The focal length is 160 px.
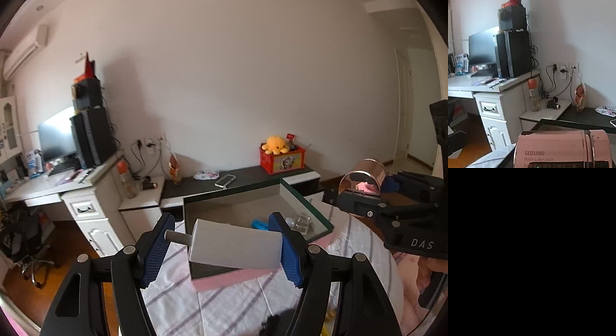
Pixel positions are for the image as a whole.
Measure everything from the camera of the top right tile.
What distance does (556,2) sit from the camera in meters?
1.273

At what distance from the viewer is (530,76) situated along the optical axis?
139.6cm

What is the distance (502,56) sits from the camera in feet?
4.176

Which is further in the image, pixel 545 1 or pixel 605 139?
pixel 545 1

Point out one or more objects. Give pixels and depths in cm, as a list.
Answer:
- white desk (497, 97): 112.1 cm
- rose-gold cream jar (563, 164): 7.6 cm

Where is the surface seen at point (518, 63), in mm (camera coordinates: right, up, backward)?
(-110, 164, -1316)

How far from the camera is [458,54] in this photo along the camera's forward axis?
2.197 metres

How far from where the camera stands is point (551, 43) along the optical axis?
1391 millimetres

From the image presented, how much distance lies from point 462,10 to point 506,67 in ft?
4.522

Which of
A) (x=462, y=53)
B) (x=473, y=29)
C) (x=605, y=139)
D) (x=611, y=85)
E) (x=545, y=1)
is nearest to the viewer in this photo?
(x=605, y=139)

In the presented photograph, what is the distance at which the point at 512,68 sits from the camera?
4.145 ft

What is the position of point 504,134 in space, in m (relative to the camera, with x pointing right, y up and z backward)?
(-0.226, -0.382, -1.219)

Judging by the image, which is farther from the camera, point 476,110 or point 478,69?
point 476,110

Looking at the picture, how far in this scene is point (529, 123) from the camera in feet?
4.103

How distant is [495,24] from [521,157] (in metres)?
1.805

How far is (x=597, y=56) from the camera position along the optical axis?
47.19 inches

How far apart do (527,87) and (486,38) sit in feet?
2.337

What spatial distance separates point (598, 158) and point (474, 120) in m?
2.496
